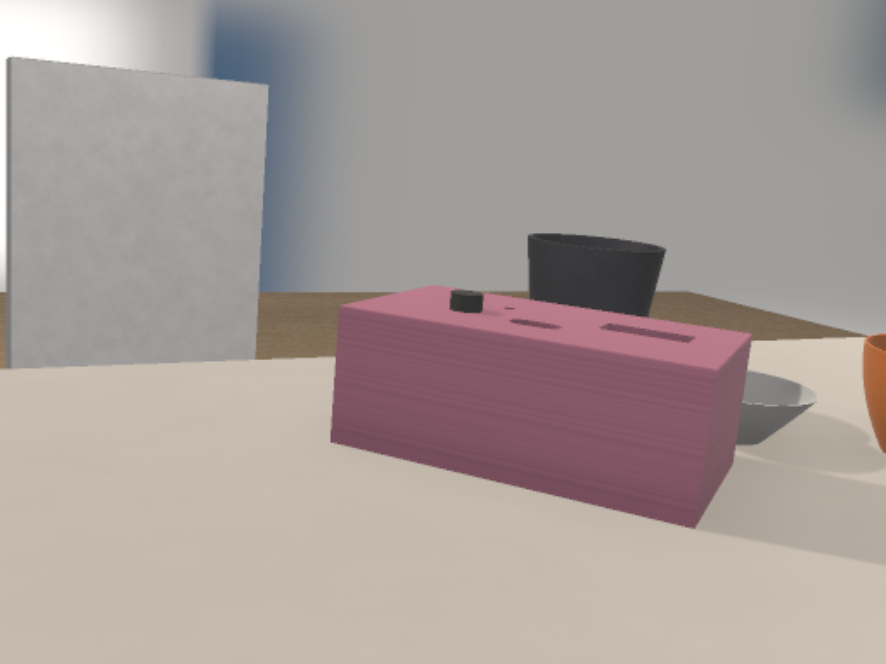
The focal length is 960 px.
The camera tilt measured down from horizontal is 11°.
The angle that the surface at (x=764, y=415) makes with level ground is 50°.
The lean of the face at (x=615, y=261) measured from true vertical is 7°.
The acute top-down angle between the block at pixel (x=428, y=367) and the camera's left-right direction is 25°.
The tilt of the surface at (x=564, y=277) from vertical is 7°.
